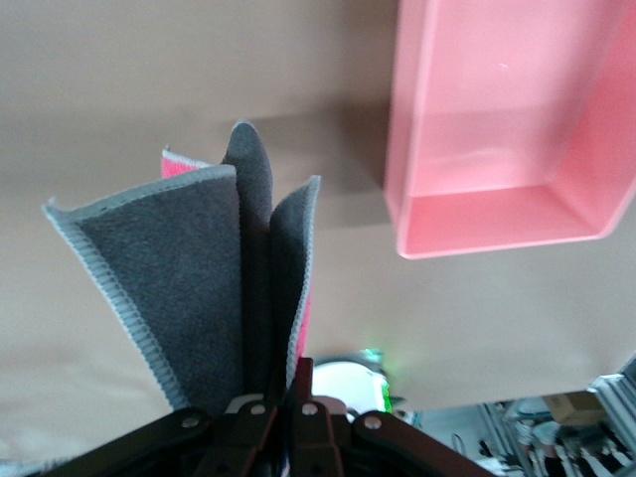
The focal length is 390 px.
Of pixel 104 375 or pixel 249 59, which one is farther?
pixel 104 375

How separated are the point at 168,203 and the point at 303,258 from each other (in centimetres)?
5.4

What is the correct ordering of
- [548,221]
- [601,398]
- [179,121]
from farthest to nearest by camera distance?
[601,398] → [548,221] → [179,121]

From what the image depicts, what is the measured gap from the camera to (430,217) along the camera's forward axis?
0.46 metres

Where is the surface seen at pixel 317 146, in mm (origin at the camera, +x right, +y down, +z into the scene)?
(-3, -104, 426)

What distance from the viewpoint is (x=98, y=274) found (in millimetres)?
115

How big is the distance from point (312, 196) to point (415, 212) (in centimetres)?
32.8

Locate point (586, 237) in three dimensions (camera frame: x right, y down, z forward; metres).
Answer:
(0.297, -0.003, 0.425)

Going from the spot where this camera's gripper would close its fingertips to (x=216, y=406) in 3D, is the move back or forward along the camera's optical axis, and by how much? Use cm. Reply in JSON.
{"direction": "back", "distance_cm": 2.6}

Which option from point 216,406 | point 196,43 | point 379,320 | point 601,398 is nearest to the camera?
point 216,406

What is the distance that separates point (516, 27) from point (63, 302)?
2.105ft

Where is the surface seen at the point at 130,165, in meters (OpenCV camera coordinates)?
(-0.205, -0.081, 0.413)

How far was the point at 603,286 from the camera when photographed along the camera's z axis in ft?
2.16

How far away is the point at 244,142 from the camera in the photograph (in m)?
0.19

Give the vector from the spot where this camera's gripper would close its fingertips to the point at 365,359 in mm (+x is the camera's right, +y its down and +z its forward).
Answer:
(94, 162, 551)

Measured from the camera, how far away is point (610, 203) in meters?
0.41

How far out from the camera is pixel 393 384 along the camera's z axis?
2.590ft

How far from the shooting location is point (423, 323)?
2.179 ft

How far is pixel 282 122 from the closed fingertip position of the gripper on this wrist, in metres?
0.30

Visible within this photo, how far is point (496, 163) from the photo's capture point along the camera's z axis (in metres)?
0.47

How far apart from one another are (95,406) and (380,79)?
0.75 meters

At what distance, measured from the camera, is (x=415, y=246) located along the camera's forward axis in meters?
0.42

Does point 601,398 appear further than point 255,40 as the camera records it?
Yes

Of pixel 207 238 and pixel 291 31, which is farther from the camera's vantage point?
pixel 291 31

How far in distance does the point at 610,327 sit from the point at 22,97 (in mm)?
983

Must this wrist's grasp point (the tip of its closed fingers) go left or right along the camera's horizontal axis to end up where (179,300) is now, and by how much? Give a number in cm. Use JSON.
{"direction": "left", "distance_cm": 3.8}

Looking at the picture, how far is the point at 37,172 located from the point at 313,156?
295 mm
